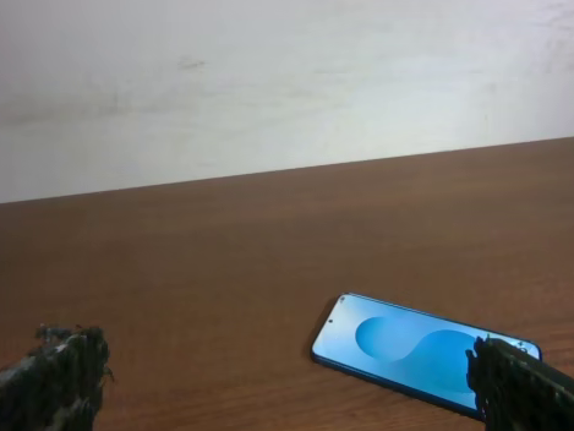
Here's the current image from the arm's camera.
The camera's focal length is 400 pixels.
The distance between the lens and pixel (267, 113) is 58 cm.
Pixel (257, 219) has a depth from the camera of 50 cm.
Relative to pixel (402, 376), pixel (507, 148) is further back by 36 cm.
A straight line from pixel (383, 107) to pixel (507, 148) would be 22 cm long.
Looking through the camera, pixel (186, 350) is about 32 cm away.
